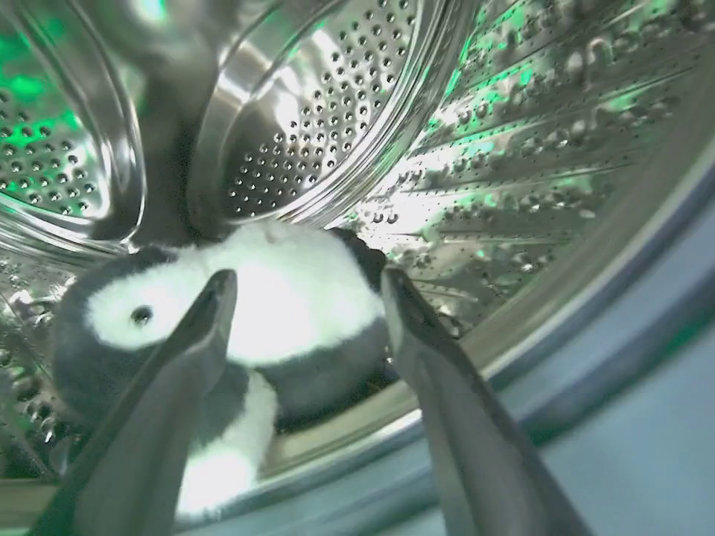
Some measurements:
- Tell me the distance from the viewpoint to the spot at (278, 473). Reply in plain English.
- The spot at (278, 473) has a depth from the camera of 0.149 m.
- What's the camera's distance to the spot at (249, 482)? Reply in plain English.
- The camera sees the spot at (249, 482) at a depth of 0.142 m.
- depth from camera for the spot at (400, 455)
Reply in plain English.
- The spot at (400, 455) is at a depth of 0.151 m.
- how far between the spot at (658, 443) and the spot at (703, 411)
Reply in plain English.
- The distance from the spot at (658, 443) to the spot at (703, 411) is 0.017 m.
- Estimate the distance between the camera and the spot at (549, 402). Reply in plain English.
- The z-distance from the camera to the spot at (549, 402) is 0.144 m.
- What's the z-distance of the spot at (411, 497) from the camera? Reply in plain English.
- The distance between the lens and the spot at (411, 497) is 0.149 m.
- 0.3 m: is the spot at (703, 411) farther than that from the camera? True or false?
- False.
